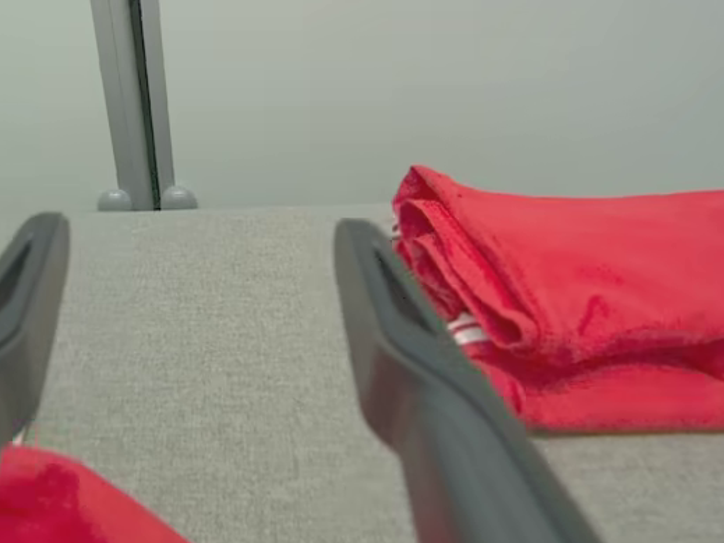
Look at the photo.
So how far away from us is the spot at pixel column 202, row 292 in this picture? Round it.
The range from the camera to the spot at pixel column 202, row 292 is 35 centimetres.

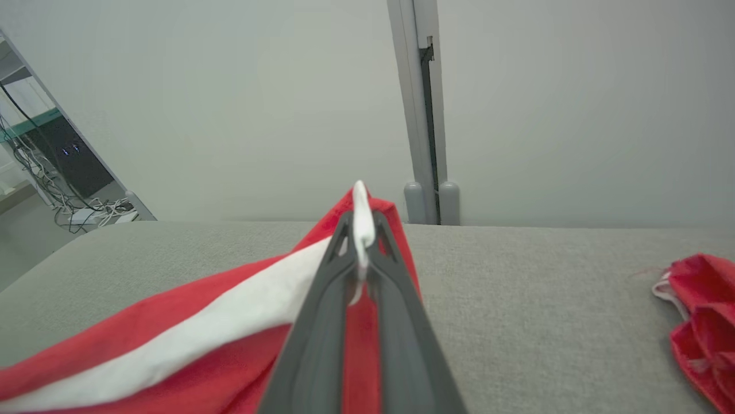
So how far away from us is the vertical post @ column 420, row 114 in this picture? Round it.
The range from the camera to the vertical post @ column 420, row 114 is 50 centimetres.

